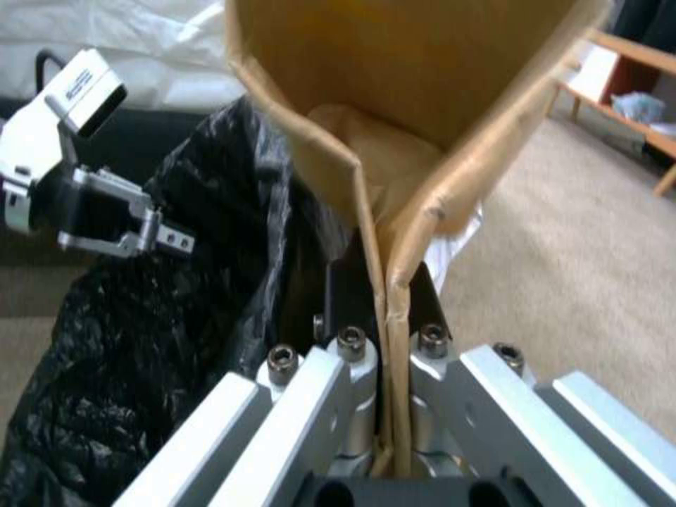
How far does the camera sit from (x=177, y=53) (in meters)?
0.496

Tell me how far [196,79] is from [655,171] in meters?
2.111

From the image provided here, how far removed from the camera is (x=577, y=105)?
214.3 cm

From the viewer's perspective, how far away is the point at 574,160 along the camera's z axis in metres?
1.635

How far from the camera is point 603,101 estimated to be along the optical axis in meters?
1.700

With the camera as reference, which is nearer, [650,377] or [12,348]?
[12,348]

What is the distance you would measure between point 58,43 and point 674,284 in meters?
1.564

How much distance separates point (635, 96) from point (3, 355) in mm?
2332

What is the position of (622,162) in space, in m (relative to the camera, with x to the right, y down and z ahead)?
(1.423, -0.349, 1.700)

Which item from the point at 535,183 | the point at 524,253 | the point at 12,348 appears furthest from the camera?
the point at 535,183

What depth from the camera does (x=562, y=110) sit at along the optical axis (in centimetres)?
216.3

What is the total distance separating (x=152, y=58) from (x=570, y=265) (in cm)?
115.2

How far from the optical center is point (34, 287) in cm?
71.8

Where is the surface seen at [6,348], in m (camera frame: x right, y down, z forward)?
(-0.609, 0.129, 0.621)

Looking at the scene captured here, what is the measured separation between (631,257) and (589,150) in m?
0.817

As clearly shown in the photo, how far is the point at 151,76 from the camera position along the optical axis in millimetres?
508

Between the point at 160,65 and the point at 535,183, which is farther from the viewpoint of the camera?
the point at 535,183

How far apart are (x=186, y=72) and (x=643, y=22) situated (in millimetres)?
2788

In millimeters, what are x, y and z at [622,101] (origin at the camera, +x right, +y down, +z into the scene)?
(1344, -546, 1610)

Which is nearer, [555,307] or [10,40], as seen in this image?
[10,40]

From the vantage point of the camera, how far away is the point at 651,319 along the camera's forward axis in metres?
0.923

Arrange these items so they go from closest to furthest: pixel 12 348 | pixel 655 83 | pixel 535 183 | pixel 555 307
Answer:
pixel 12 348
pixel 555 307
pixel 535 183
pixel 655 83

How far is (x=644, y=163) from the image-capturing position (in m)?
1.724
